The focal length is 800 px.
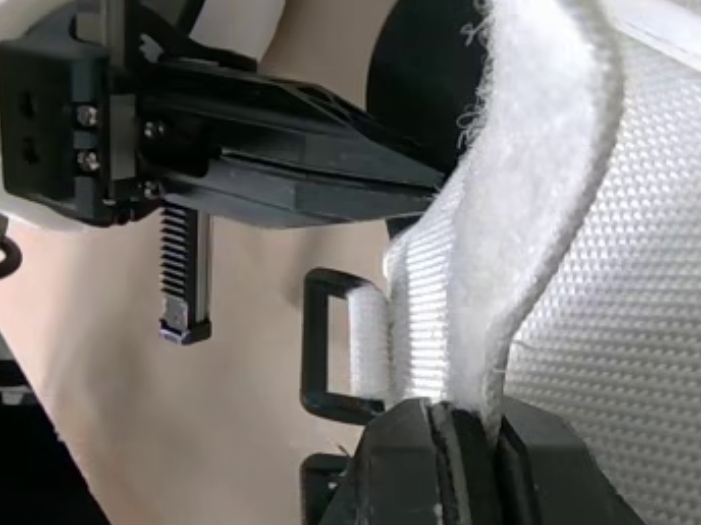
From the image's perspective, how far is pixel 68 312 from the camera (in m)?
0.384

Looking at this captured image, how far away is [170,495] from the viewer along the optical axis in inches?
11.77

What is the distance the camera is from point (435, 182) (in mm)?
163

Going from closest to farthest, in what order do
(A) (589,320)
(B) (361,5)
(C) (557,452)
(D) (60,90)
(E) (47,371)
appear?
1. (C) (557,452)
2. (A) (589,320)
3. (D) (60,90)
4. (B) (361,5)
5. (E) (47,371)

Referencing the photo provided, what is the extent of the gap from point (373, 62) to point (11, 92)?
0.082 metres

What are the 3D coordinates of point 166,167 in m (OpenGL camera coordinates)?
(-0.041, 0.021, -0.184)

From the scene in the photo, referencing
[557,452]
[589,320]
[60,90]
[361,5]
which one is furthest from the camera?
[361,5]

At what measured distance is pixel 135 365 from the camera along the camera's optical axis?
328 millimetres

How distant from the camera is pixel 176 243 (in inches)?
8.62

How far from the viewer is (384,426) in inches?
3.02

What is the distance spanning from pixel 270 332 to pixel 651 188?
0.164 metres

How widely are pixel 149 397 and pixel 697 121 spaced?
9.97 inches

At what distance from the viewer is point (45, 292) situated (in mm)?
405

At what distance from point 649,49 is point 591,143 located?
5.7 centimetres

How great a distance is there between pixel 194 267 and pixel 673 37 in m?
0.140

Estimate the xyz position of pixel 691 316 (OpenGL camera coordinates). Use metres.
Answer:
(0.043, -0.007, -0.099)

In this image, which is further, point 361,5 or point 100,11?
point 361,5

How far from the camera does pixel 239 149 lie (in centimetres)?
17.6

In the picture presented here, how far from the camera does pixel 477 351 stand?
82mm

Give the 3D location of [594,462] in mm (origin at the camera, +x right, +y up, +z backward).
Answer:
(22, -18, -70)

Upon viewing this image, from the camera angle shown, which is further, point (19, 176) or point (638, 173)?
point (19, 176)

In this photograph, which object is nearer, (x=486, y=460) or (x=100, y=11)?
(x=486, y=460)

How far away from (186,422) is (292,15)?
0.482 feet
